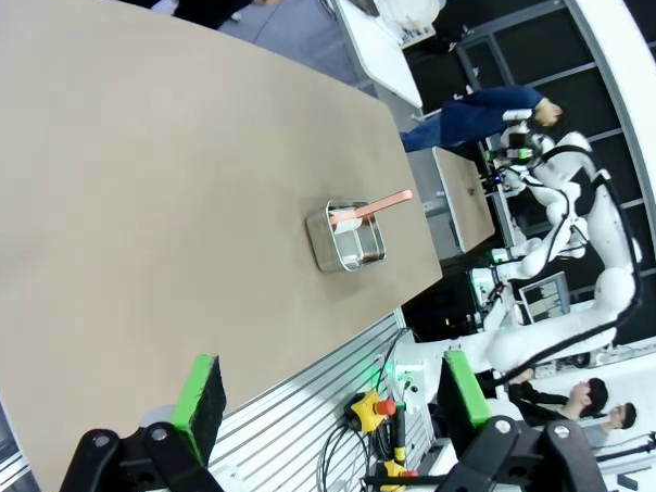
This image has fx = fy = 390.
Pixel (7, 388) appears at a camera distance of 24.9 centimeters.
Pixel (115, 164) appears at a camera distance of 40.8 centimeters.
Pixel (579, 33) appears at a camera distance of 344.6 centimeters.
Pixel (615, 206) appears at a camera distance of 79.3 centimeters.
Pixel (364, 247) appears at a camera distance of 81.5 centimeters.
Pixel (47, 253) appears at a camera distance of 31.9 centimeters.
